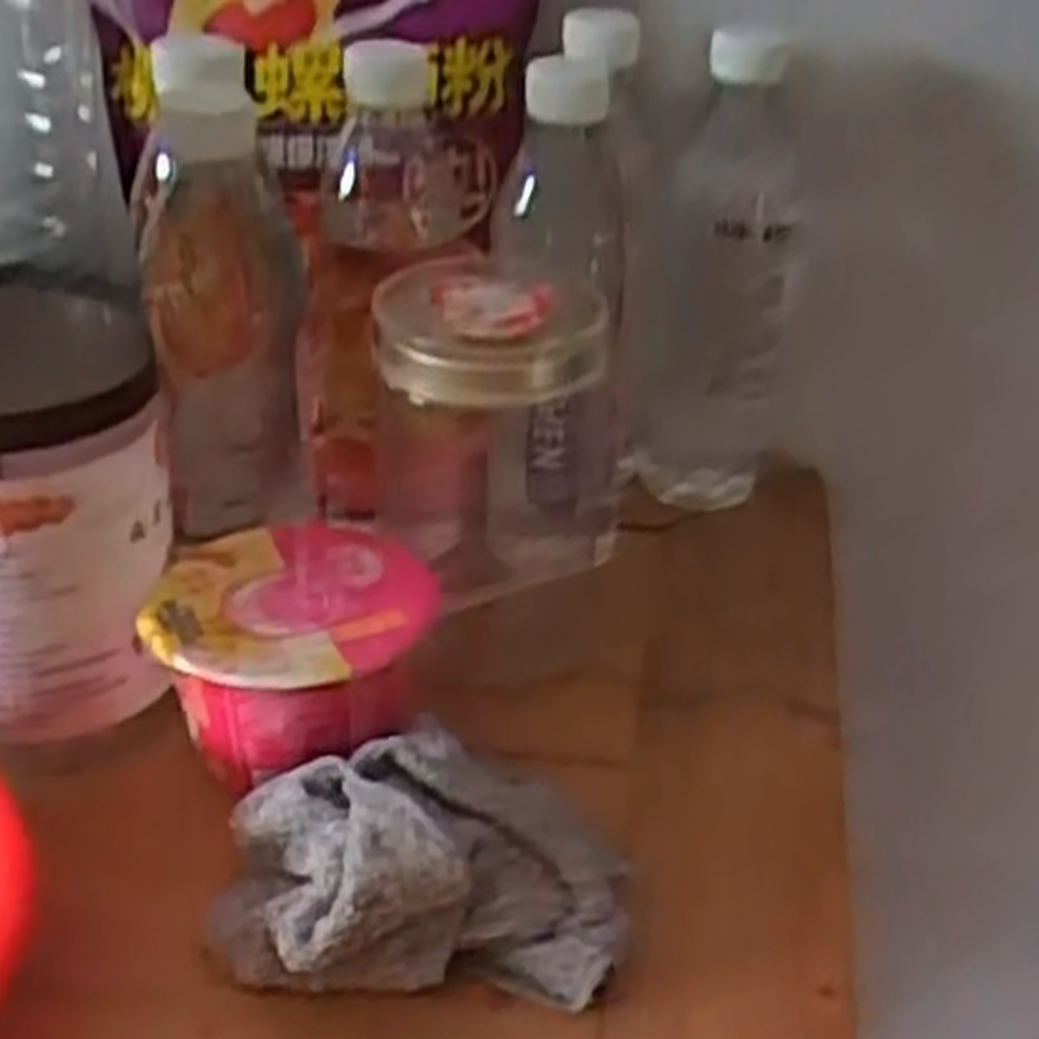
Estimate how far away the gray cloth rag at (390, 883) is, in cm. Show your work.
Opposite edges: (207, 912), (627, 912)
Actual size ≈ 13.9 cm
Apparent size = 627 - 207 = 420 px
Focal length ≈ 1520 px
Depth = focal length · actual size / apparent size = 1520 · 13.9 / 420 = 50.3 cm
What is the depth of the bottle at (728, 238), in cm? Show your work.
Opposite edges: (765, 26), (686, 510)
Actual size ≈ 22.8 cm
Apparent size = √((765 - 686)² + (510 - 26)²) = 490 px
Depth = focal length · actual size / apparent size = 1520 · 22.8 / 490 = 70.7 cm
